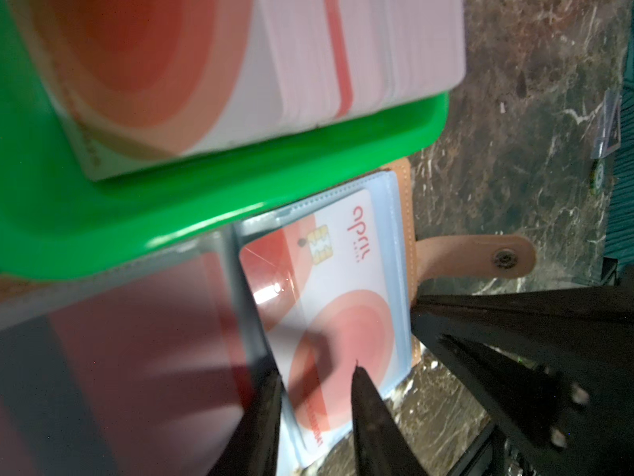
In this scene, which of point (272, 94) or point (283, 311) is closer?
point (272, 94)

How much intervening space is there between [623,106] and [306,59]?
0.542m

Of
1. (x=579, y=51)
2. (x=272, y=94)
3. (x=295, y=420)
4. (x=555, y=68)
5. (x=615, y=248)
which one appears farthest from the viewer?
(x=615, y=248)

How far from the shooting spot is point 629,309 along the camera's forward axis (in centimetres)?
7.7

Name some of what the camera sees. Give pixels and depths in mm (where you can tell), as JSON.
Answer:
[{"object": "white credit card", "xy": [335, 314], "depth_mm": 101}, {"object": "green tray", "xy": [187, 197]}]

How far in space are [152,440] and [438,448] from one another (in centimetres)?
17.9

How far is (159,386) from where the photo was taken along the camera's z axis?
7.8cm

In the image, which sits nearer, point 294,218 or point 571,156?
point 294,218

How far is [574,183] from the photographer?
26.5 cm

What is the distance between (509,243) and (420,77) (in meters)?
0.100

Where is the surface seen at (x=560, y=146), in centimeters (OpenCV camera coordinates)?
(21.1, -7.4, 23.2)

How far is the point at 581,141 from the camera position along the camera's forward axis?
26.0 cm

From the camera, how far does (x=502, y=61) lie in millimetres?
161

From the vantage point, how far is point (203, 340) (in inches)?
3.19

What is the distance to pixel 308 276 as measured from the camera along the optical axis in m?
0.091

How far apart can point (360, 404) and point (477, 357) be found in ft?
0.227

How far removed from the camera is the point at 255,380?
93mm

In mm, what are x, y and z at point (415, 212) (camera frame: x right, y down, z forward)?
(49, -12, 134)
